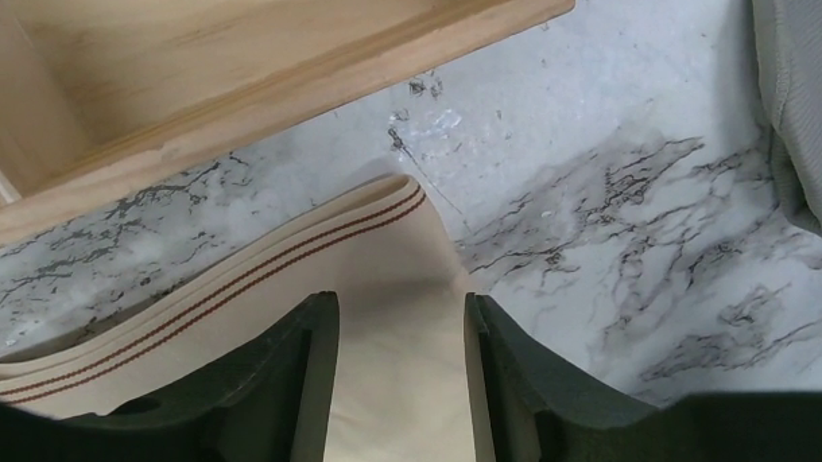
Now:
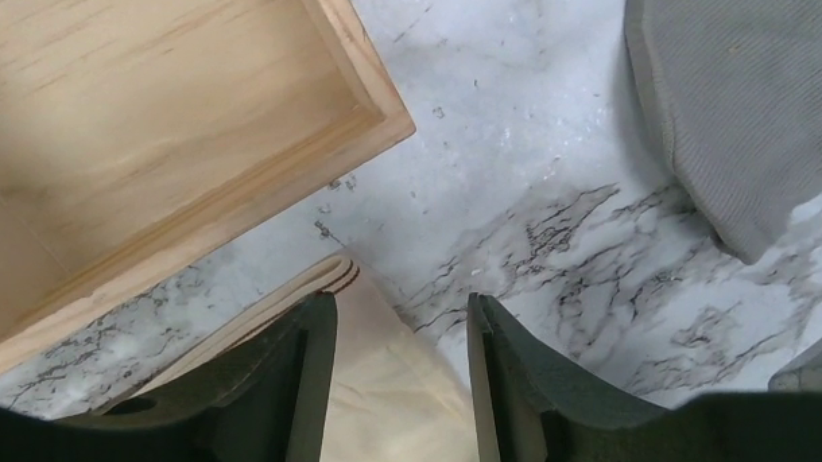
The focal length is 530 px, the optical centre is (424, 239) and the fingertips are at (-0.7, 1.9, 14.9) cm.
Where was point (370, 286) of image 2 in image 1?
[433, 215]
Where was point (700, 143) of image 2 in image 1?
[811, 97]
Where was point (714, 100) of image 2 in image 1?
out of view
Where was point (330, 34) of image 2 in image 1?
out of view
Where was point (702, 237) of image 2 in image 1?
[770, 209]
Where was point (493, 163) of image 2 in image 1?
[587, 93]
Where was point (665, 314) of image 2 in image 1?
[718, 287]
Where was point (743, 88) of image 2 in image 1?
out of view
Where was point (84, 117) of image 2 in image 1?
out of view
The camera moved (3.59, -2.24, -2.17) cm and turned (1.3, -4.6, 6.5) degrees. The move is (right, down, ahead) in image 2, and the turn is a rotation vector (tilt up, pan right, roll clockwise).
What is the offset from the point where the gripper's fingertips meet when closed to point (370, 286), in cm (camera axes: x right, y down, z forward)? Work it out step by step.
Match in image 1: (433, 215)
Lens distortion: small
Without the rotation = (433, 215) rotated by (-1.3, 4.6, -6.5) degrees = (473, 224)
Disparity in x = 473 - 370 = 103 px
Pixels from centre = 473 - 424 = 49 px
Depth = (focal length · move right - pixels from centre · move ahead) / disparity = (530 · 3.59 - 49 · (-2.17)) / 103 = (1902.7 - (-106.33)) / 103 = 2009.03 / 103 = 19.5 cm
Right of the camera = (x - centre x) · depth / focal length = (370 - 424) · 19.5 / 530 = -2.0 cm
Down from the camera = (y - centre y) · depth / focal length = (286 - 239) · 19.5 / 530 = 1.7 cm
Offset = (right, down, depth) - fingertips = (-2.0, 1.7, 19.5) - (-0.7, 1.9, 14.9) = (-1.3, -0.2, 4.6) cm
Between the fingers? no
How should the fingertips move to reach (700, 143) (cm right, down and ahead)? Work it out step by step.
Match in image 1: (811, 97)
Lens distortion: small
Without the rotation = (811, 97) rotated by (-1.3, 4.6, -6.5) degrees = (858, 53)
Disparity in x = 858 - 700 = 158 px
Pixels from centre = 858 - 424 = 434 px
Depth = (focal length · move right - pixels from centre · move ahead) / disparity = (530 · 3.59 - 434 · (-2.17)) / 158 = (1902.7 - (-941.78)) / 158 = 2844.48 / 158 = 18.0 cm
Right of the camera = (x - centre x) · depth / focal length = (700 - 424) · 18.0 / 530 = 9.4 cm
Down from the camera = (y - centre y) · depth / focal length = (143 - 239) · 18.0 / 530 = -3.3 cm
Offset = (right, down, depth) - fingertips = (9.4, -3.3, 18.0) - (-0.7, 1.9, 14.9) = (10.1, -5.2, 3.1) cm
Between the fingers? no
